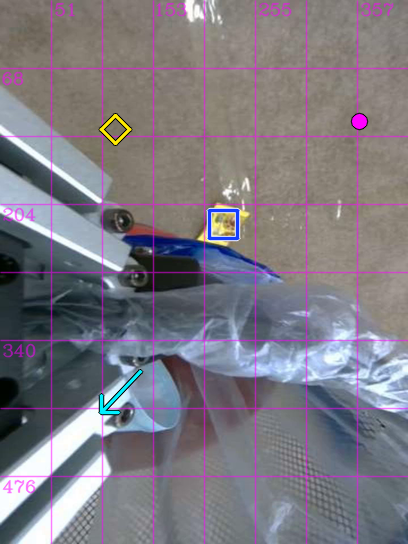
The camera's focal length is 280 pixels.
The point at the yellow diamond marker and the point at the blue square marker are 20.7 cm apart.
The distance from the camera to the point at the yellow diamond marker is 41.1 cm.
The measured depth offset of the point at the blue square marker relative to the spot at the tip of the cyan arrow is 44.5 cm.
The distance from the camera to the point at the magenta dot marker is 54.2 cm.
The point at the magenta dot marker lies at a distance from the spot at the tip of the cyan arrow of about 62.4 cm.
